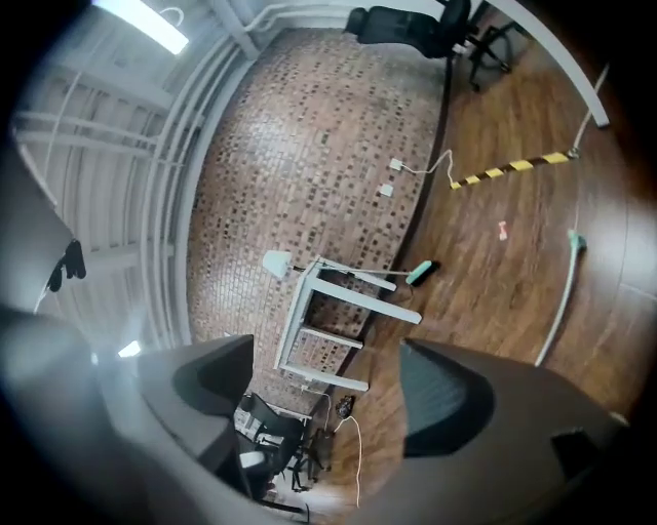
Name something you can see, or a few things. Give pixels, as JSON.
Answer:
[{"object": "handle", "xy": [564, 303]}]

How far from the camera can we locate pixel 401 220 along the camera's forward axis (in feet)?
3.999

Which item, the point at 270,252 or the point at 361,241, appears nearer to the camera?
the point at 270,252

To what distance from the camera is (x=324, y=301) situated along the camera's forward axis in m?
1.442

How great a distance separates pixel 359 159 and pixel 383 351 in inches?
61.24

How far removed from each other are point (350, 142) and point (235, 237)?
139.0cm

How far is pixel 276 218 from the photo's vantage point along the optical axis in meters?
1.322

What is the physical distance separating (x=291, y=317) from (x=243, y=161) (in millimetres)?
1478

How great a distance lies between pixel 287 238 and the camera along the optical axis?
4.437 feet

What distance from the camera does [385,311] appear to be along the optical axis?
2.666 feet

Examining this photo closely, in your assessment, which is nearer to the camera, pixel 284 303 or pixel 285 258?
pixel 285 258

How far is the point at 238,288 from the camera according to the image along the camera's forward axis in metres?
1.513

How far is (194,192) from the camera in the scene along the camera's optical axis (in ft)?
4.357

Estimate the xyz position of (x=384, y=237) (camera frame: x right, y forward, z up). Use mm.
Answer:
(474, 1266, 211)

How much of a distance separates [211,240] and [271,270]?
3.083ft

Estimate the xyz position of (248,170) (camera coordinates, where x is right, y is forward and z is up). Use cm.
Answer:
(-75.8, 124.5, 86.8)

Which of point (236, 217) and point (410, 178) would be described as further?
point (236, 217)

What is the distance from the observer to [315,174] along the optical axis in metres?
1.212
